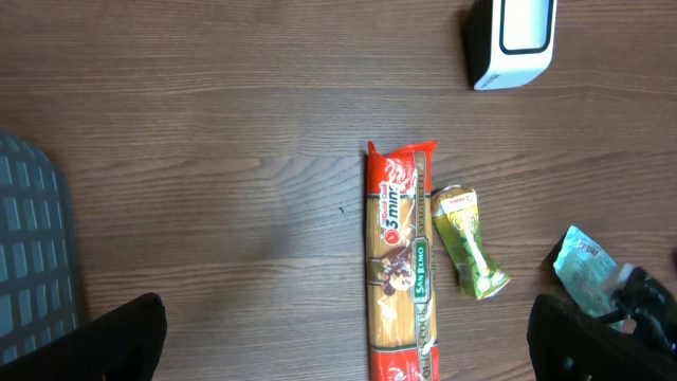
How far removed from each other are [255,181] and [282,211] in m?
0.05

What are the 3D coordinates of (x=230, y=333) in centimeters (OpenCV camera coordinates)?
(-12.9, 16.8, 40.2)

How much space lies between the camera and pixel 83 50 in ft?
1.31

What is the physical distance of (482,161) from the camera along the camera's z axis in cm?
47.5

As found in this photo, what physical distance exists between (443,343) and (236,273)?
0.28 metres

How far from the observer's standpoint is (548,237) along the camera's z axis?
48.4cm

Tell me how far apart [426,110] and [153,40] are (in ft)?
1.16

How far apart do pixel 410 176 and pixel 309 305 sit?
0.20 meters

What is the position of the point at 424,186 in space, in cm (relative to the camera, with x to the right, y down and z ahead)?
(10.4, -0.5, 41.9)

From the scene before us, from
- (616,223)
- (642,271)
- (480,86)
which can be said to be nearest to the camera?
(642,271)

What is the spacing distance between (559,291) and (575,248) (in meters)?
0.07

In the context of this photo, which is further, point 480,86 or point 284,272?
point 480,86

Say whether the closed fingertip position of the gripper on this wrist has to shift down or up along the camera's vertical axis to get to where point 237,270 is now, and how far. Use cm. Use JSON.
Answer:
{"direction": "down", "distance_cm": 6.0}

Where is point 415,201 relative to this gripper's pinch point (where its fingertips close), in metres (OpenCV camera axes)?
(0.091, -0.021, 0.316)

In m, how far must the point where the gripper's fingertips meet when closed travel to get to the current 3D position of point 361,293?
0.35

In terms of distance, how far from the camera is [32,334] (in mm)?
269

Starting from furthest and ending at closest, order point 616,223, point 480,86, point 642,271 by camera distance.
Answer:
1. point 616,223
2. point 480,86
3. point 642,271

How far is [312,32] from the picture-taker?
1.467 ft

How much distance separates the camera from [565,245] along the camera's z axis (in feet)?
1.56

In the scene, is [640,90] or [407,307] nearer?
[407,307]

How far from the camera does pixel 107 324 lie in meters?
0.07

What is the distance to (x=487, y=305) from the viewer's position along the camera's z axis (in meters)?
0.46

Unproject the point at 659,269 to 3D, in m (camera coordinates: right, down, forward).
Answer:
(0.482, 0.118, 0.513)

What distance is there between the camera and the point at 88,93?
0.40 m

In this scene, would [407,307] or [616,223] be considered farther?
[616,223]

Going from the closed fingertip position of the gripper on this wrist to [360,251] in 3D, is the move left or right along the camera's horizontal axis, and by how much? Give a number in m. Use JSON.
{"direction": "right", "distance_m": 0.027}

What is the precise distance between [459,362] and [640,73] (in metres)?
0.52
